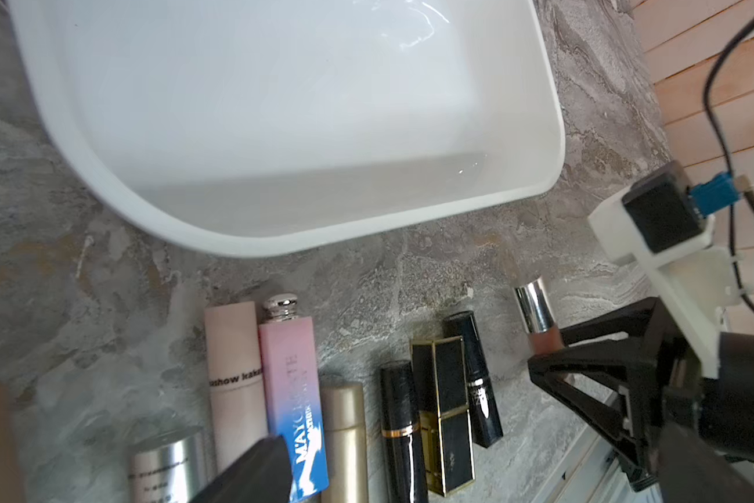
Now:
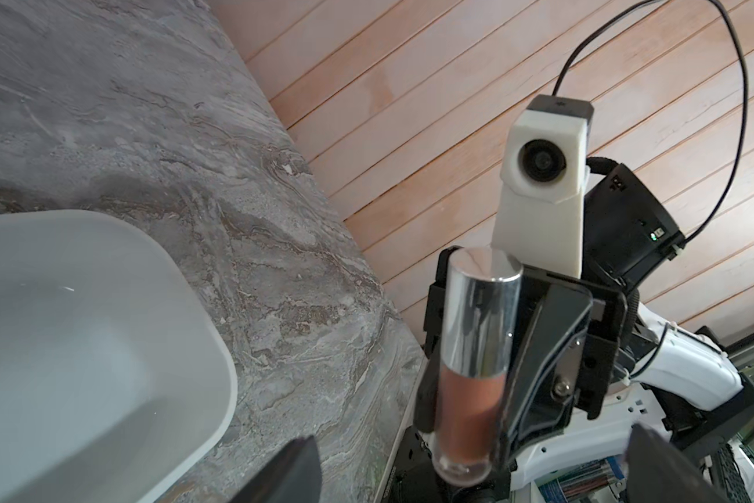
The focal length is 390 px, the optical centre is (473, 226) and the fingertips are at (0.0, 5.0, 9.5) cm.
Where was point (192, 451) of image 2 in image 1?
[503, 190]
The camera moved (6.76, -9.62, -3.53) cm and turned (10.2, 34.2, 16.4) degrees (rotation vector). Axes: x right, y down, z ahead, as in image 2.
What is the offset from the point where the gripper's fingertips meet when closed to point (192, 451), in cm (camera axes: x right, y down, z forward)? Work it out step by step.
In image 1: (503, 190)
Lens distortion: small, but non-square pixels can throw off triangulation
Depth ≈ 23.6 cm
Right of the camera ≈ -17.0 cm
Down from the camera ≈ 12.7 cm
Offset = (right, down, depth) - fingertips = (-17.0, 12.7, 23.6) - (0.0, 5.0, 9.5) = (-17.0, 7.7, 14.1) cm
Between the fingers? no
